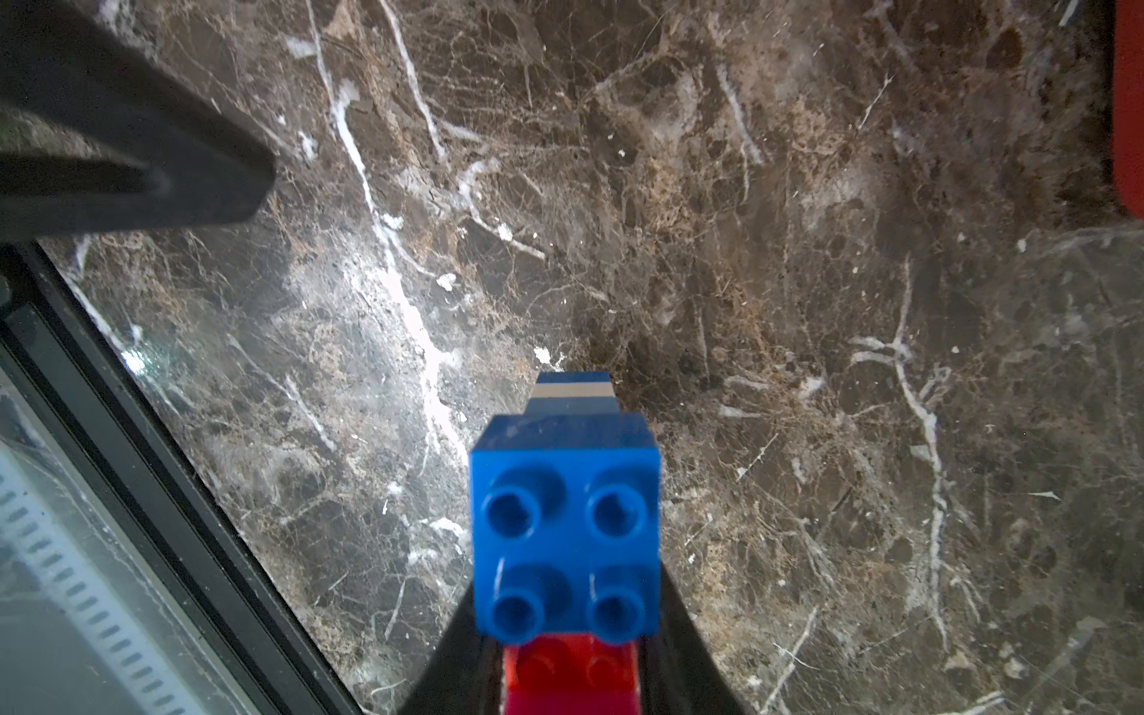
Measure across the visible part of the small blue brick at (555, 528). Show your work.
Real size ≈ 3.0 cm
Opposite edges: (473, 528), (658, 528)
Size in the image = 658 - 473 = 185 px
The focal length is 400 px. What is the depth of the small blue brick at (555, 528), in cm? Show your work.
Distance = focal length * real size / size in the image = 400 * 3.0 / 185 = 6.5 cm
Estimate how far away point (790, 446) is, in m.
0.228
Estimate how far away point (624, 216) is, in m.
0.207
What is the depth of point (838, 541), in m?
0.238
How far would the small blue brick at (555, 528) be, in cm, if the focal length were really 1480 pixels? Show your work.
Distance = focal length * real size / size in the image = 1480 * 3.0 / 185 = 24.0 cm
